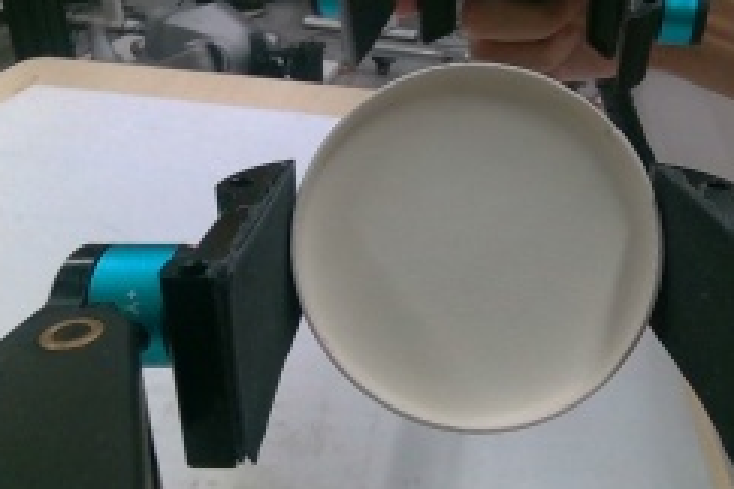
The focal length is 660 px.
1. How broad is the white paper cup at (478,255)? Use cm. Return JSON.
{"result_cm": 4.9}
2. Report the depth value at the white paper cup at (478,255). Use cm. Return JSON.
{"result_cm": 8.7}
